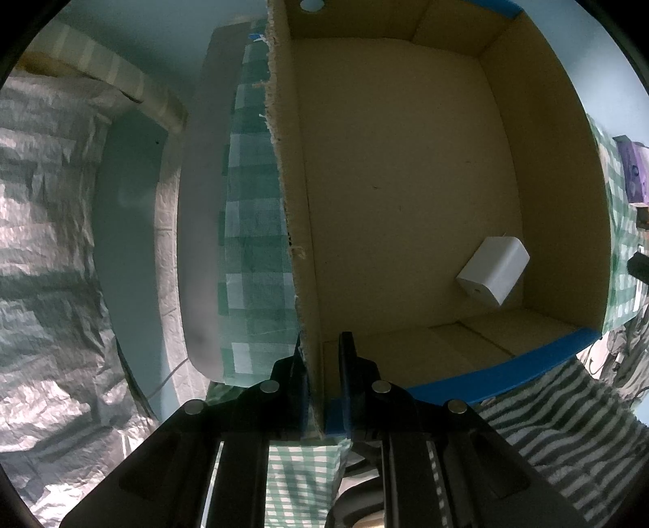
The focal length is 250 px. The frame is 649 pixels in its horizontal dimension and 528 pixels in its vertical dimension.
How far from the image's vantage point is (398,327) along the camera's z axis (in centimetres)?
20.0

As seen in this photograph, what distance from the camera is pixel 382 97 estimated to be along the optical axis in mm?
175

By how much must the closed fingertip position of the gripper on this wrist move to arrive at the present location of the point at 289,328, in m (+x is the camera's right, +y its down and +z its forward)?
(-0.028, 0.012, 0.073)

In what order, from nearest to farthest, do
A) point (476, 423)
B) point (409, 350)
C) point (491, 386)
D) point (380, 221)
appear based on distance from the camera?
point (476, 423)
point (491, 386)
point (409, 350)
point (380, 221)

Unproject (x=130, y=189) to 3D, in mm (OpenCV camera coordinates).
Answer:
(-372, -163, 358)

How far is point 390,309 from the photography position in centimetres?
19.8

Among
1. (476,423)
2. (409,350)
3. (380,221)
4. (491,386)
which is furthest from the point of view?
(380,221)

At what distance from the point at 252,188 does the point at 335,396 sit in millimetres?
164

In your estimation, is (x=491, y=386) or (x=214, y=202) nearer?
(x=491, y=386)

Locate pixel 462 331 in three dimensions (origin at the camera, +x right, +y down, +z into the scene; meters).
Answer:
(0.117, 0.049, 0.181)

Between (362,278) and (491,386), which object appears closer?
(491,386)

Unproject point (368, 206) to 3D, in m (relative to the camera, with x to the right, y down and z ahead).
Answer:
(0.036, -0.052, 0.188)

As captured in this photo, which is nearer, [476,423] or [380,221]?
[476,423]

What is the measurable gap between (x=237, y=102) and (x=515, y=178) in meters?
0.281

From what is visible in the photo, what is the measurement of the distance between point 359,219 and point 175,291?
1.798ft

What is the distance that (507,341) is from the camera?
0.146 meters

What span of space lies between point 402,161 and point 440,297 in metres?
0.119

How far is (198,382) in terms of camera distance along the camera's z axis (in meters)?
0.638

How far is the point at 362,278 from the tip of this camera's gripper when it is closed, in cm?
7.8

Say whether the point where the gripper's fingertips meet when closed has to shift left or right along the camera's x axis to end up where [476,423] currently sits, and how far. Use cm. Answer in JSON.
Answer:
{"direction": "right", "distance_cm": 4.8}

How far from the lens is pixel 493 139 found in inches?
7.07

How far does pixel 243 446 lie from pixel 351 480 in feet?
4.286

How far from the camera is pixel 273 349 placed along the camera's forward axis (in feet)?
0.677

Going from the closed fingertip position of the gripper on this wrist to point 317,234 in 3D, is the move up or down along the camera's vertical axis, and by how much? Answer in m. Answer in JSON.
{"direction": "up", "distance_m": 0.064}

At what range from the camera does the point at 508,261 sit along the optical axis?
0.150 m

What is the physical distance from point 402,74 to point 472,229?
0.162 metres

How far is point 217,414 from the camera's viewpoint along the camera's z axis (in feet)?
0.223
